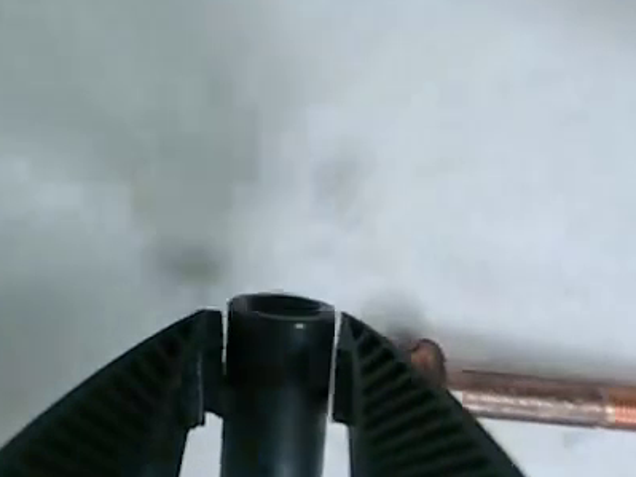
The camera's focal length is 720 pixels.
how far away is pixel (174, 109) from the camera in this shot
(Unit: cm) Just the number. 12.9
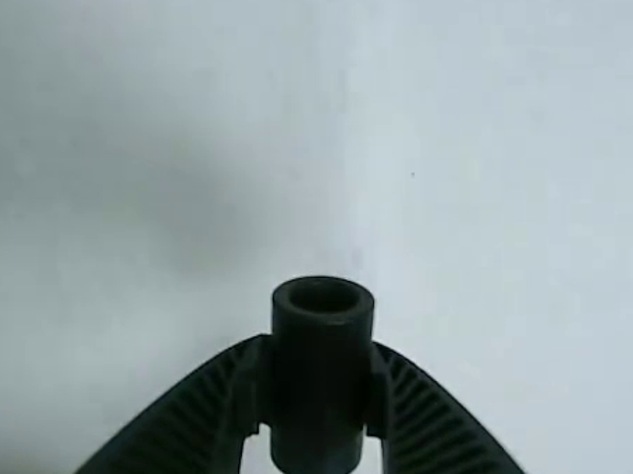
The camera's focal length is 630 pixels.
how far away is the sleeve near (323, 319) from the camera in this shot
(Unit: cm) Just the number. 11.8
